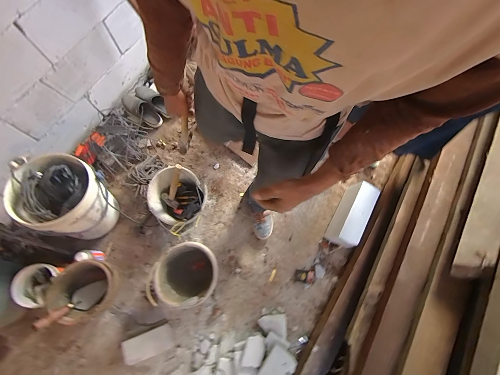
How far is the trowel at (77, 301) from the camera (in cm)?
103.0
